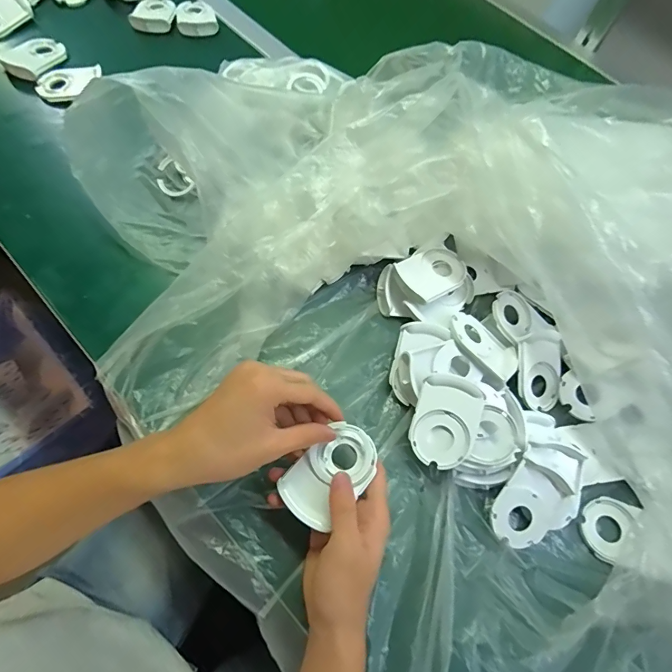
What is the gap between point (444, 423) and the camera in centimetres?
38.5

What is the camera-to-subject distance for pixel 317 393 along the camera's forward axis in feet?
1.044

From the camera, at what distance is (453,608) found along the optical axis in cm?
33.3

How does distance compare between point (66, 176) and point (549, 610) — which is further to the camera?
point (66, 176)

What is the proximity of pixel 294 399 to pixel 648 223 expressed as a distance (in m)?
0.364

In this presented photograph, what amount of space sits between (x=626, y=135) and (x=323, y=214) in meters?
0.313

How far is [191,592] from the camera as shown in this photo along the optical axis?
50.4 centimetres

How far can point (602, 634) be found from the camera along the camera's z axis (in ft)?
1.137

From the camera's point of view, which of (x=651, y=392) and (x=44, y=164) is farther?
(x=44, y=164)

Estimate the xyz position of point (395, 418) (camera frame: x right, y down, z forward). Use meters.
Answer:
(0.059, 0.082, 0.414)

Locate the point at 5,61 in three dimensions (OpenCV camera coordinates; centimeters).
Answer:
(-44.7, -37.1, 56.0)

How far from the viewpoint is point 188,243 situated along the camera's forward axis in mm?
477

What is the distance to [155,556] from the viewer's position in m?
0.503

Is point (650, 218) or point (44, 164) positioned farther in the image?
point (44, 164)

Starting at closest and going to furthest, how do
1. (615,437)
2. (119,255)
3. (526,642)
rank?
1. (526,642)
2. (615,437)
3. (119,255)

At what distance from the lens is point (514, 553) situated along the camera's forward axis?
1.221ft

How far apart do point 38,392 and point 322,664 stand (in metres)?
1.238

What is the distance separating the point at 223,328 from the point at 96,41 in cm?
56.4

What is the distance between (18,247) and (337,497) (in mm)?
429

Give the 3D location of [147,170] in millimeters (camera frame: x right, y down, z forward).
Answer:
(-235, -207, 517)

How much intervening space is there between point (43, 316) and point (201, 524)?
0.916 m

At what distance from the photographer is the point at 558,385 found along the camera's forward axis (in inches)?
17.44

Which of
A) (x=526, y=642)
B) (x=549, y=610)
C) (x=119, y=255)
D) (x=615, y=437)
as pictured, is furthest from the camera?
(x=119, y=255)
